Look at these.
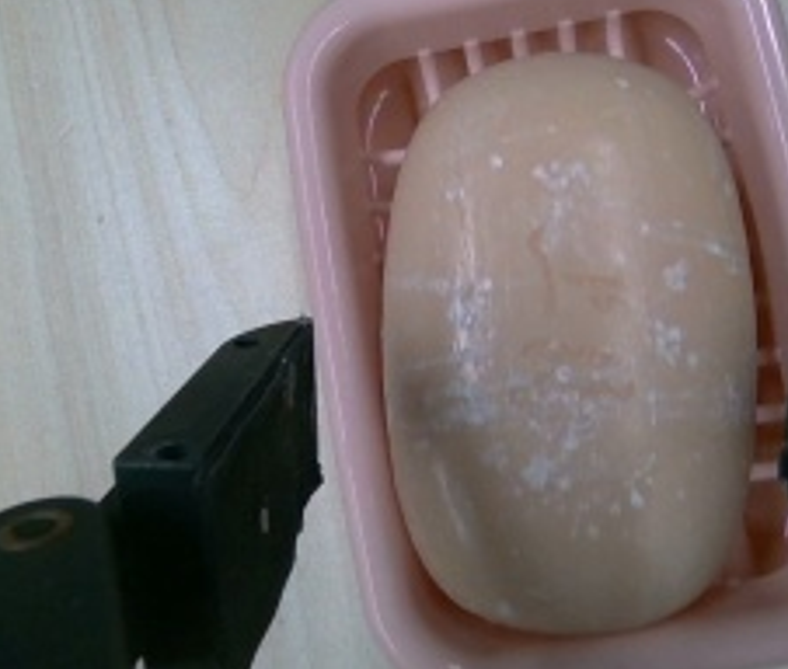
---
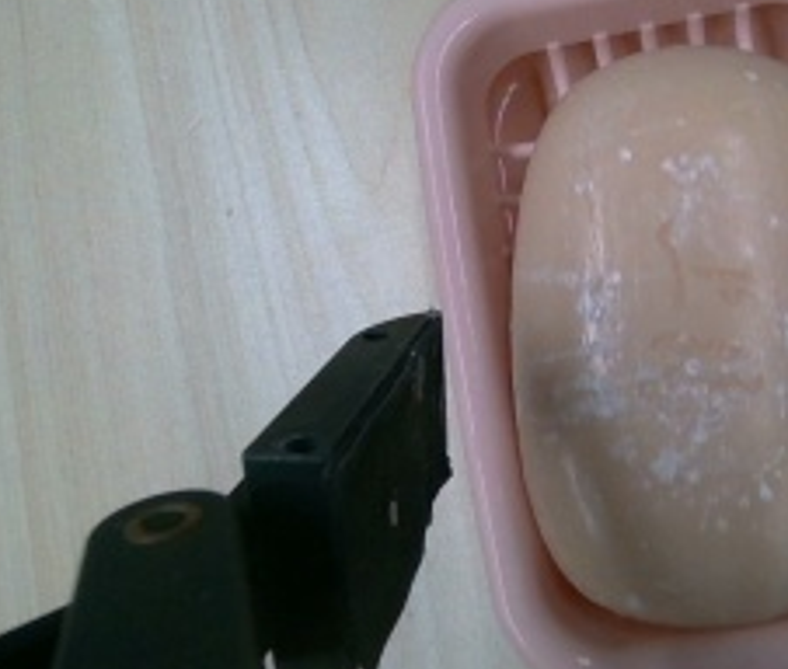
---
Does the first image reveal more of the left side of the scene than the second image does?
No.

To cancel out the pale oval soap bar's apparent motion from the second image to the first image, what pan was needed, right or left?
Left.

